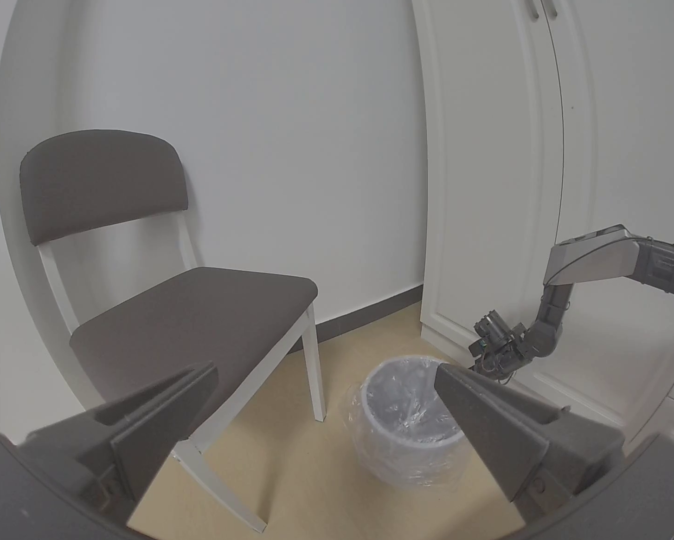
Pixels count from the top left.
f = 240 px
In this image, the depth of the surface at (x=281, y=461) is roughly 0.510 m.
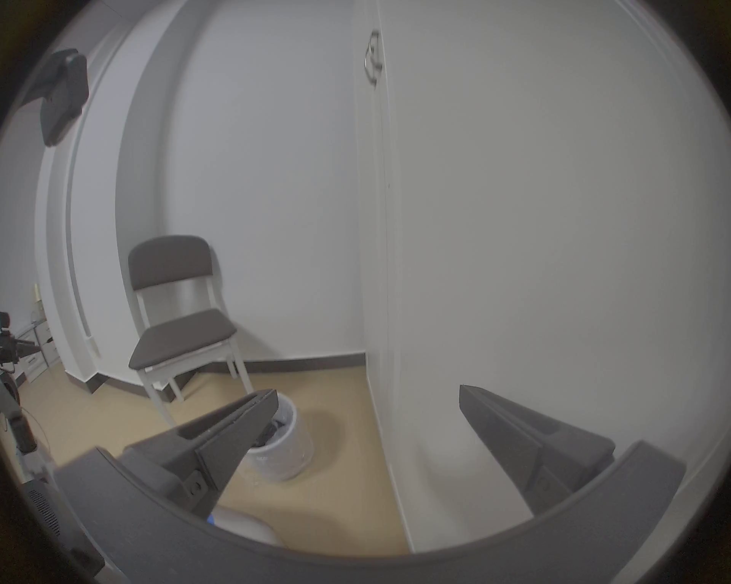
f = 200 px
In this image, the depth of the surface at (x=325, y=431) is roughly 0.673 m.
